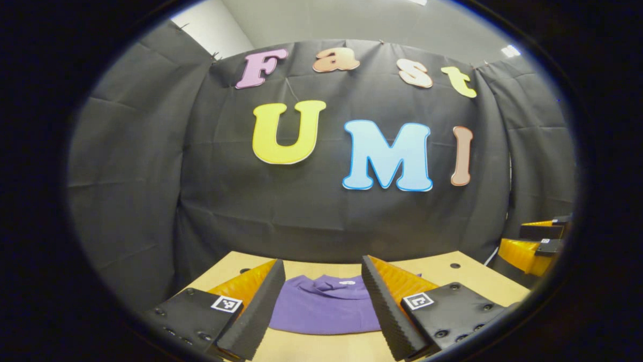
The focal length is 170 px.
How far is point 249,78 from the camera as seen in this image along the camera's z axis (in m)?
0.858

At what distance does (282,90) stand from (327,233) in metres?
0.858

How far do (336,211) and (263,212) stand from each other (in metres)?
0.332

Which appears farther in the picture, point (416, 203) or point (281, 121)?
point (281, 121)

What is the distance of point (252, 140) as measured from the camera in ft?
2.592

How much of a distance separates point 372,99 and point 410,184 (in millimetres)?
483

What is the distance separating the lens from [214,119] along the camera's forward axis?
0.833m

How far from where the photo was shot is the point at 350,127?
71.4 centimetres

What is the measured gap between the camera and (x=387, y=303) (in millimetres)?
65

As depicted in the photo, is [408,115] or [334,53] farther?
[334,53]

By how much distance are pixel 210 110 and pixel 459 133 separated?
1.464 meters

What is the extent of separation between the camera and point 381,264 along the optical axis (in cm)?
11.9

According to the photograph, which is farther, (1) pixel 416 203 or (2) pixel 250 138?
(2) pixel 250 138

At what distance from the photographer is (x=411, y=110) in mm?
691

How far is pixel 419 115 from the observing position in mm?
687

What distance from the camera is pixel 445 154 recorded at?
666 millimetres

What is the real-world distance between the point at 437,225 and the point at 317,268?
618mm

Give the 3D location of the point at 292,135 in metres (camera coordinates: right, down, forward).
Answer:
(-0.139, -0.244, 0.778)

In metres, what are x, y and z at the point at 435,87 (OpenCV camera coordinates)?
(0.647, -0.608, 0.675)

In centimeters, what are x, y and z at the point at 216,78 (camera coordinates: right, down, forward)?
(-78.3, -86.8, 87.9)

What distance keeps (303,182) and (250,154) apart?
1.029 feet
